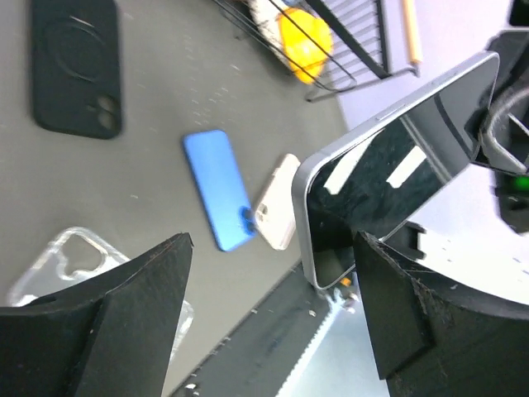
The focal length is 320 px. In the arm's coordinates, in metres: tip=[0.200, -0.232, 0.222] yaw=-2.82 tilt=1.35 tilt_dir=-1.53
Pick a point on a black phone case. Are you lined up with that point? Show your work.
Black phone case: at (76, 80)
Where the gripper would land if lowered straight down: (270, 240)
Gap right in the picture ≈ -0.045 m
Gap up in the picture ≈ 0.163 m
Picture right, in the arm's axes = (cos(yaw), sin(yaw)) = (cos(-2.82), sin(-2.82)) = (-0.949, -0.316)
Picture up, in the arm's axes = (-sin(yaw), cos(yaw)) = (0.316, -0.949)
Move = gap right × picture right + gap up × picture up = -0.045 × (-0.949, -0.316) + 0.163 × (0.316, -0.949) = (0.094, -0.140) m
Goal = tip + move = (0.200, -0.232) + (0.094, -0.140) = (0.294, -0.372) m
Distance to move = √(0.094² + (-0.140)²) = 0.169 m
Lined up (within 0.02 m)? 0.169 ≥ 0.02, so no
